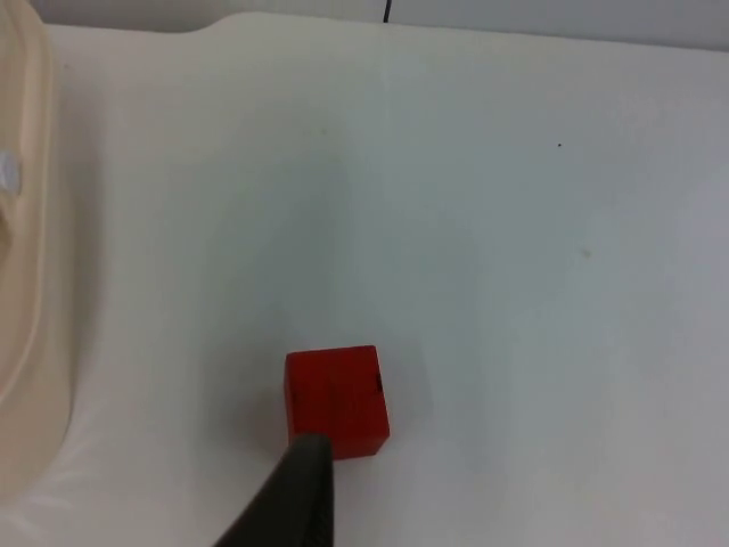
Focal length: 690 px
[INFO] depth of point 76,16: 540 millimetres
[INFO] depth of point 568,21: 559 millimetres
[INFO] depth of the block at pixel 335,400: 356 millimetres
[INFO] depth of point 617,350: 451 millimetres
[INFO] depth of point 163,401: 397 millimetres
[INFO] depth of point 177,517: 370 millimetres
[INFO] depth at point 608,383: 439 millimetres
